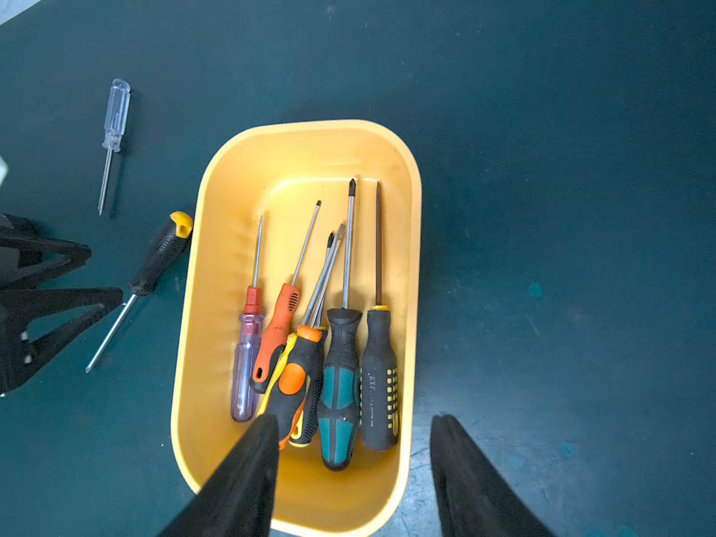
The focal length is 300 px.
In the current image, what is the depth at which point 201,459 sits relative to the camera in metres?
0.217

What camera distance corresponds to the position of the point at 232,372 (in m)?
0.257

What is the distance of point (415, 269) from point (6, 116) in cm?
59.1

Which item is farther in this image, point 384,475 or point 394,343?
point 394,343

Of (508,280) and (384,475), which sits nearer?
(384,475)

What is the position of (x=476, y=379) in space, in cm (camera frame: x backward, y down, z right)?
(-24.0, 8.0, 9.1)

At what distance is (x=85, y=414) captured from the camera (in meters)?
0.299

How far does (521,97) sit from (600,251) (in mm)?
133

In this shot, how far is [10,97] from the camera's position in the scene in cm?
38.8

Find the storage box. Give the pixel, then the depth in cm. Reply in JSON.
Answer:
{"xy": [295, 128], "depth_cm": 22.3}

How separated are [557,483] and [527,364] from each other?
0.077 meters

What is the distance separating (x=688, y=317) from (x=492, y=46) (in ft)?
0.813

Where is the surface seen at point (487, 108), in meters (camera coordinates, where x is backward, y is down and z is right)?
(-0.267, -0.129, 0.112)

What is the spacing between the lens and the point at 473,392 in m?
0.240

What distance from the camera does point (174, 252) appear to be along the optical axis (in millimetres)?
291

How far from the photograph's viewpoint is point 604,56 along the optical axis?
256mm

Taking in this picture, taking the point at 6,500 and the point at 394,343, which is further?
the point at 6,500

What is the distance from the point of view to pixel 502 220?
0.252 meters
